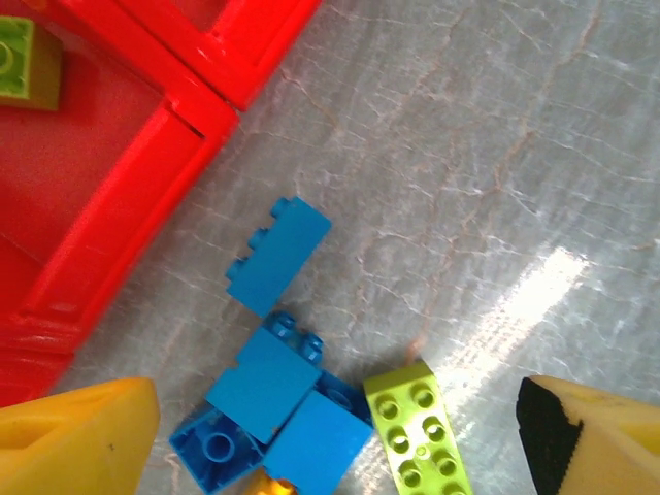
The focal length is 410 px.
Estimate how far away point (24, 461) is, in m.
0.061
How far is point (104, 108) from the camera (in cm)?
18.7
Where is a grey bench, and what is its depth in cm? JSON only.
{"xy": [495, 155], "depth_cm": 19.1}
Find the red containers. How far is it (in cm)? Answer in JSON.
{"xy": [196, 113], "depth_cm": 14.9}
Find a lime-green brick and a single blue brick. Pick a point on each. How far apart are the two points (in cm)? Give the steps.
Lime-green brick: at (418, 433), depth ≈ 17.7 cm
Single blue brick: at (278, 256), depth ≈ 16.2 cm
Difference across the image ≈ 9.8 cm
Depth difference = 17.7 - 16.2 = 1.5 cm
Distance = sqrt(difference across the image^2 + depth difference^2) = sqrt(9.8^2 + 1.5^2) = 9.9 cm
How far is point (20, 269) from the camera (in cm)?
17.4
